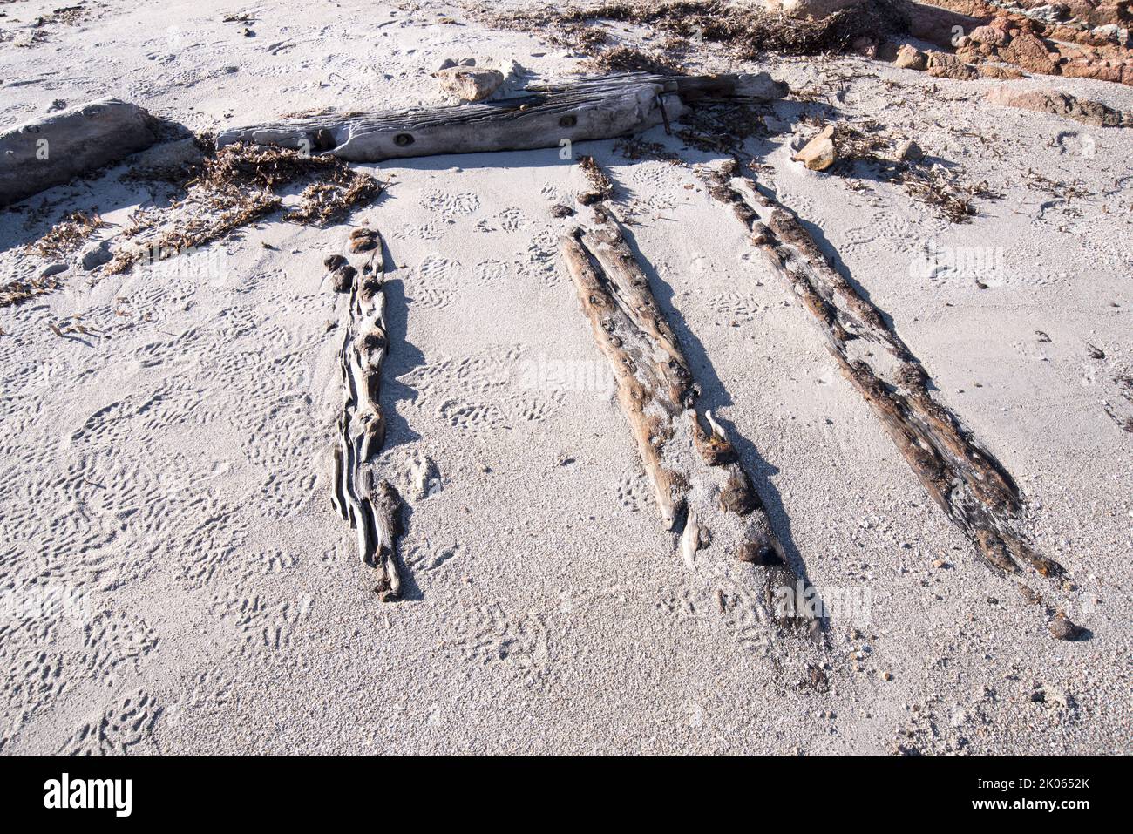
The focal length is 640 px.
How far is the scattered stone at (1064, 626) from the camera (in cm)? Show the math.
Endpoints: (1051, 616), (1081, 638)
Actual size ≈ 18.1 cm
Size in pixels = √((1081 - 1051)² + (638 - 616)²) = 37 px
Depth = focal length × actual size / size in pixels = 640 × 18.1 / 37 = 313.1 cm
